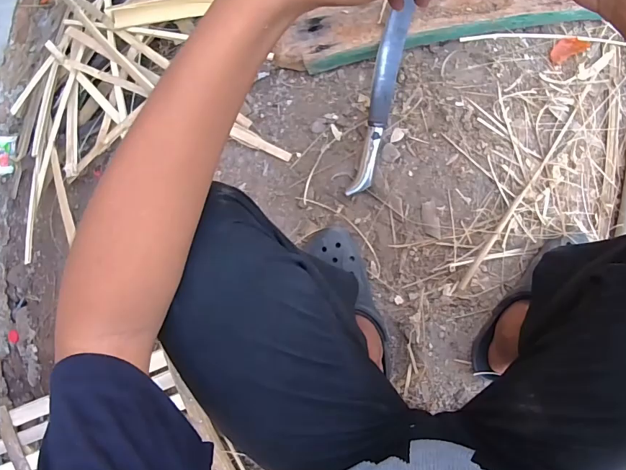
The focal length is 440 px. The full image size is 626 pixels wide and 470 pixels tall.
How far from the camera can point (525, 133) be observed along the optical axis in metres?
0.682

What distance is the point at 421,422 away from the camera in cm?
46.1

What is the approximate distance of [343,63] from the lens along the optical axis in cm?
75.1

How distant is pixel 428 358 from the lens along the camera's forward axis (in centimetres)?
68.8

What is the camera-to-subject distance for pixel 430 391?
2.228ft

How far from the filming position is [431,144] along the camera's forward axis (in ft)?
2.355

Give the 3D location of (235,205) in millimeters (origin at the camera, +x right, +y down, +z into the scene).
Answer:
(-55, -21, 313)

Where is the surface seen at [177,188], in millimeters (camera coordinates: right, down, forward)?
(-72, -26, 229)

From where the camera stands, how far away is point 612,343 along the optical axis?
25.7 centimetres

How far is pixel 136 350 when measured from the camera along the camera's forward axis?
25.4 centimetres

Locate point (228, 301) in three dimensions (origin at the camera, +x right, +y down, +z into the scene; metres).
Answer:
(-0.057, 0.043, 0.289)

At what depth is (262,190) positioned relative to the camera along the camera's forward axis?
0.790 metres
